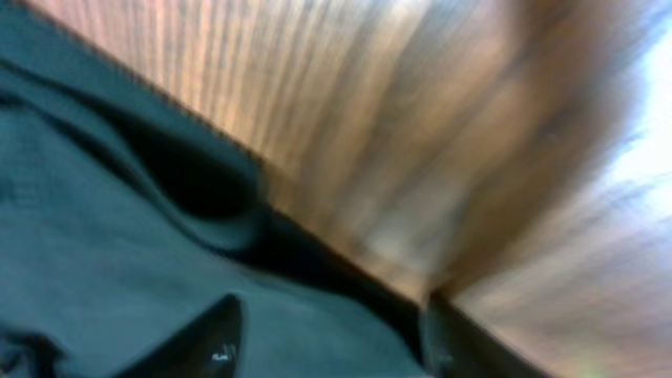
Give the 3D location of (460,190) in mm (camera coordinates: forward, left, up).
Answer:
(66, -25, -1)

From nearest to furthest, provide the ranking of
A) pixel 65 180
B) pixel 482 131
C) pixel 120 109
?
1. pixel 482 131
2. pixel 120 109
3. pixel 65 180

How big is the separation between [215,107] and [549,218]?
0.070m

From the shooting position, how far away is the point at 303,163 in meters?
0.074

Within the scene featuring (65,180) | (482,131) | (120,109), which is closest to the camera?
(482,131)

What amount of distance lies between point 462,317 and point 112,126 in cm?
9.3

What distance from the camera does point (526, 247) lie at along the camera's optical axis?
0.070 meters

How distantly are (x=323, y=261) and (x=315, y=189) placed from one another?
0.082ft

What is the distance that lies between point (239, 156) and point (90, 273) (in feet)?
0.322

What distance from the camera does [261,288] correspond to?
0.104m

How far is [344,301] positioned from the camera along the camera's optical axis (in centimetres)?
10.1

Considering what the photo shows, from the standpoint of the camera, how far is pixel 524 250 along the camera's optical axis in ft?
0.231

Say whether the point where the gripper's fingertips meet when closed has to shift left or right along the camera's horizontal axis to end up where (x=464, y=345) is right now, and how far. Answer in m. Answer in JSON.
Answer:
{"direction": "right", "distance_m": 0.026}

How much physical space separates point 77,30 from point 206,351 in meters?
0.070

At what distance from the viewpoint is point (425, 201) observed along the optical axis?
0.230 feet

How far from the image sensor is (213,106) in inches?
2.83

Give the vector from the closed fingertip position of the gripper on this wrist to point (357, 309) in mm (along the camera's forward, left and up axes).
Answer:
(6, -8, -1)

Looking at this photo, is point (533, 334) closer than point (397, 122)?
No

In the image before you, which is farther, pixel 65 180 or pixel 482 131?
pixel 65 180

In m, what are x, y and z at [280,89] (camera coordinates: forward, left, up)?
(0.064, 0.010, 0.018)

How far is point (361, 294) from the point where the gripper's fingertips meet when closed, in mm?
10

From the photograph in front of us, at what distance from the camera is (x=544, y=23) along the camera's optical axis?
0.144ft

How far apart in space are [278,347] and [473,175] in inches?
3.64

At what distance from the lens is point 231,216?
0.090 meters

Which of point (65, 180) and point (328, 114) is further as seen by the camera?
point (65, 180)

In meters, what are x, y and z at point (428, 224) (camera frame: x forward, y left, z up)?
(0.074, -0.021, -0.008)

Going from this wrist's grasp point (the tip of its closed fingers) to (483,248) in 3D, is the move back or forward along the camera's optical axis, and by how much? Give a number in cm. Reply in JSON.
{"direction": "back", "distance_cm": 2.1}
